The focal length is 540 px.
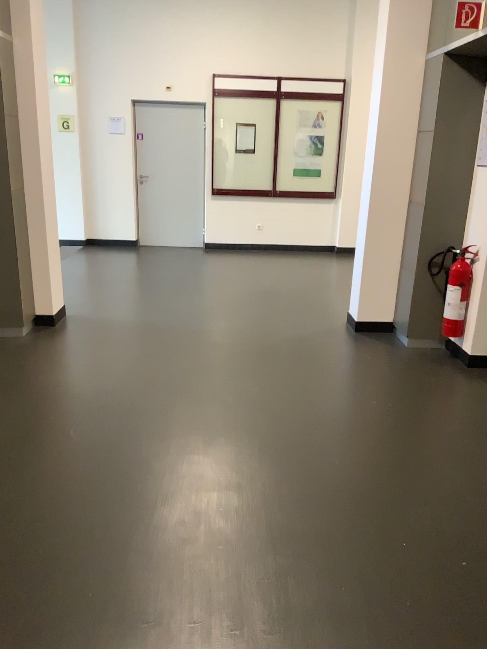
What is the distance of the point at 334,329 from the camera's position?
456 centimetres

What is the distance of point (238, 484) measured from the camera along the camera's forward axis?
2.41 metres

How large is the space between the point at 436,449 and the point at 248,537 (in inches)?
47.0

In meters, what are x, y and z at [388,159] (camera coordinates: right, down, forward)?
(1.09, -1.24, 4.11)

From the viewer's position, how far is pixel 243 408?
10.2 ft

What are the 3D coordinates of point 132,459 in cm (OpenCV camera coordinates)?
(-53, 65, 257)

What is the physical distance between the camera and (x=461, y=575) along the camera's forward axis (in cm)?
194

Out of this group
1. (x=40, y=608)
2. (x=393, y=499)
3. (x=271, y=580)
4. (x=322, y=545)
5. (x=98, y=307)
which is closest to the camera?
(x=40, y=608)

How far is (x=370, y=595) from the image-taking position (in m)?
1.83

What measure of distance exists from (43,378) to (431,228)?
2.92 m

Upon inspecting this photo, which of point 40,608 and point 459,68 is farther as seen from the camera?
point 459,68

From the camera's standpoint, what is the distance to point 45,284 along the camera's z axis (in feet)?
14.3

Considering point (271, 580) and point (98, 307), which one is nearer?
point (271, 580)

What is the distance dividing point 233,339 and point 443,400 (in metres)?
1.61

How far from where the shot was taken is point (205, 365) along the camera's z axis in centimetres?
370

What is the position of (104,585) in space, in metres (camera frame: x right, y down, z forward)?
(-0.48, 0.89, 1.83)

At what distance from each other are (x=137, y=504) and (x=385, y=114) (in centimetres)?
327

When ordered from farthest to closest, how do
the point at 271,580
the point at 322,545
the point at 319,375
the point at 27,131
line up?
the point at 27,131 > the point at 319,375 > the point at 322,545 > the point at 271,580

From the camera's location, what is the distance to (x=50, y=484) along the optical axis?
236 cm

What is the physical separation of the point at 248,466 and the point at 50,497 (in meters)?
0.88

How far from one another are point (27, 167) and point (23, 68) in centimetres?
66

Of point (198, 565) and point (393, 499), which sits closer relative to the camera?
point (198, 565)

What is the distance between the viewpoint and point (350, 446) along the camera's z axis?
2.76 metres
